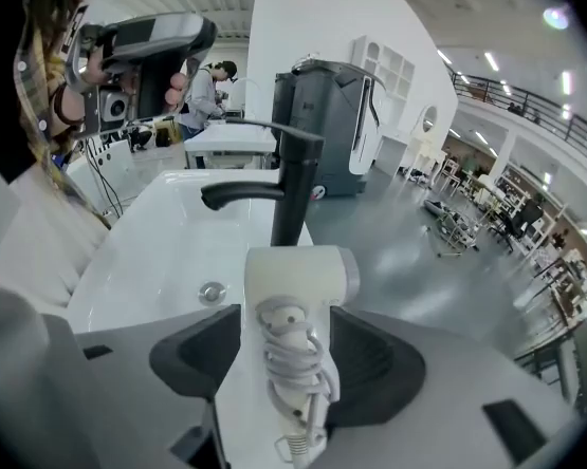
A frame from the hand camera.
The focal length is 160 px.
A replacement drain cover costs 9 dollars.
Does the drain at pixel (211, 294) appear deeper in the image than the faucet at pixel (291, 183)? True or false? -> True
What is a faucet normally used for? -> Turning running water on and off.
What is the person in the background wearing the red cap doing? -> The cap is black, not red.
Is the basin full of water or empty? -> It's empty.
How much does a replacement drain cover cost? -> A replacement drain cover costs 9 dollars.
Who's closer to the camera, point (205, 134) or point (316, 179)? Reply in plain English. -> Looks like point (205, 134).
